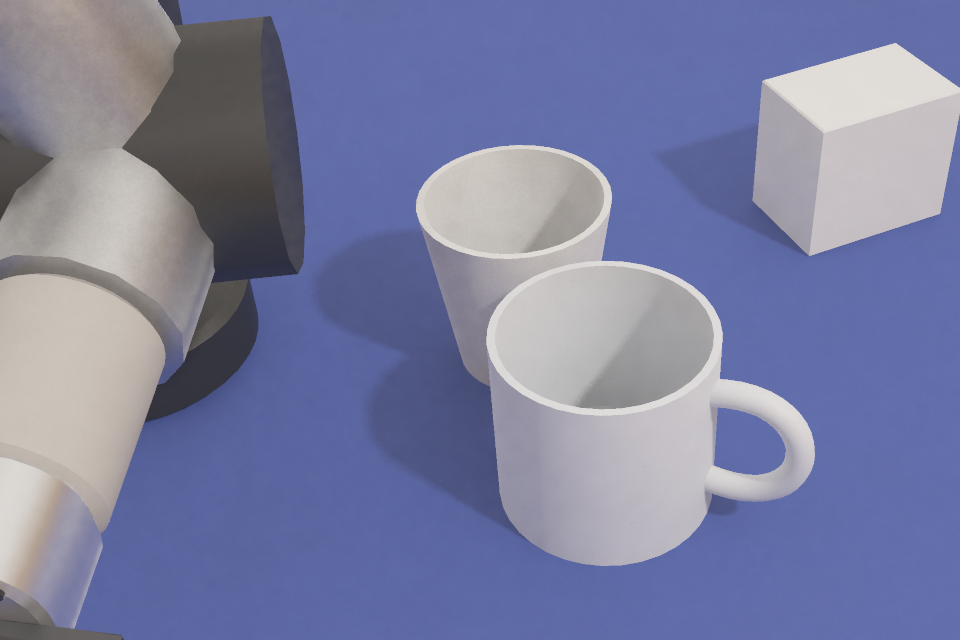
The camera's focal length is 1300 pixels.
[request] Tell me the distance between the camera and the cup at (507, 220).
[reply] 56.7 cm.
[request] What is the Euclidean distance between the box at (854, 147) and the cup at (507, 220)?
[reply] 15.8 cm.
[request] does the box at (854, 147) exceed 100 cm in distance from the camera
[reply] No.
